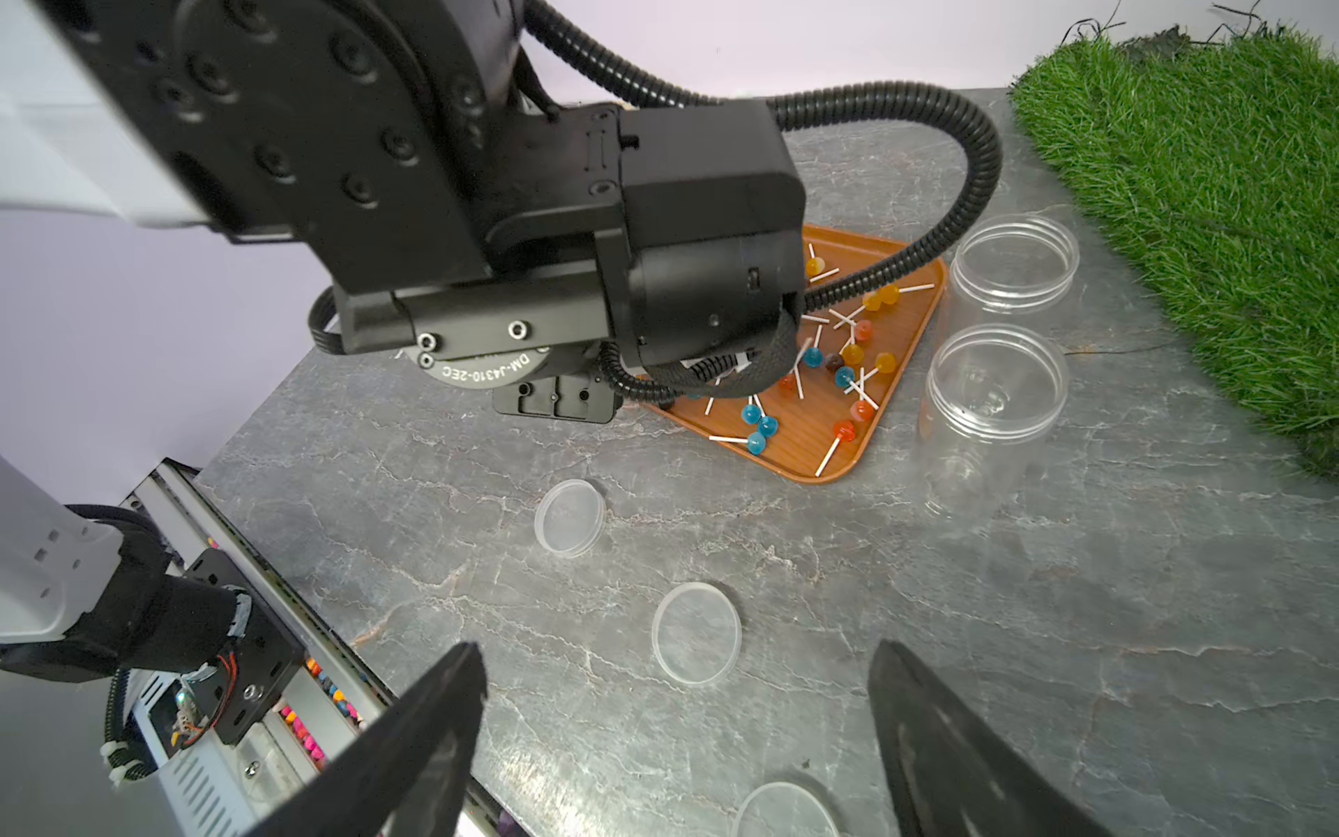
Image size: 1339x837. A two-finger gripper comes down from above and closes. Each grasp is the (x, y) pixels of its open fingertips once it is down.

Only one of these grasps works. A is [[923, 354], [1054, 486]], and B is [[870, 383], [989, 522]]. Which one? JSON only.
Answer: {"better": "A", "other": "slips"}

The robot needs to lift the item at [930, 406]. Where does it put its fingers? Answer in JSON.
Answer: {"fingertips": [[903, 386], [1072, 443]]}

